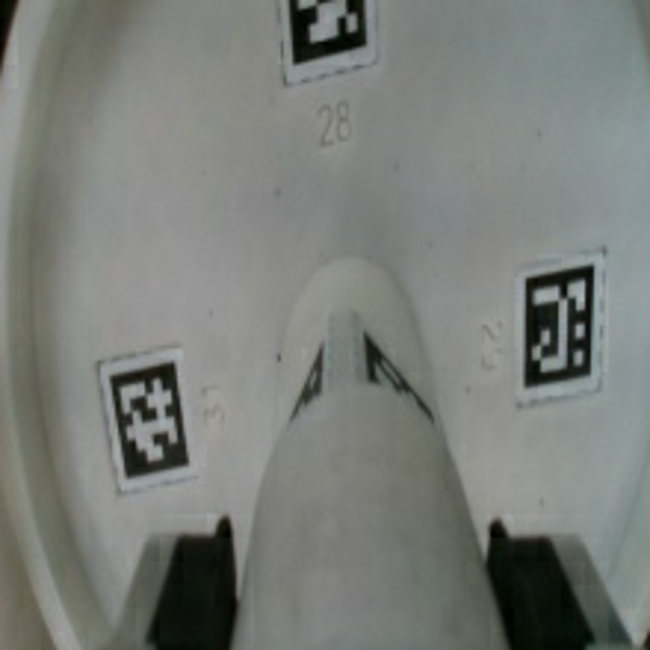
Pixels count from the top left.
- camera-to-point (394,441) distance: 7 centimeters
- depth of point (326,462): 7 centimeters
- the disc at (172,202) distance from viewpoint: 13 centimeters
